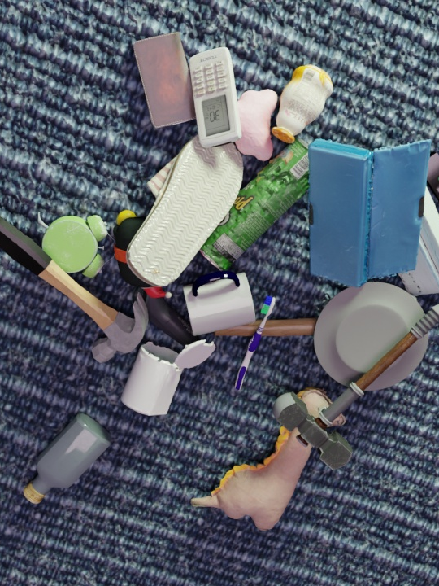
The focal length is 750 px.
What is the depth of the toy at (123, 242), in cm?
109.7
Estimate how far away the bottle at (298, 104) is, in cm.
107.0
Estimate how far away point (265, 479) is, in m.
1.20
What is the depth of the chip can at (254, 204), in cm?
110.7
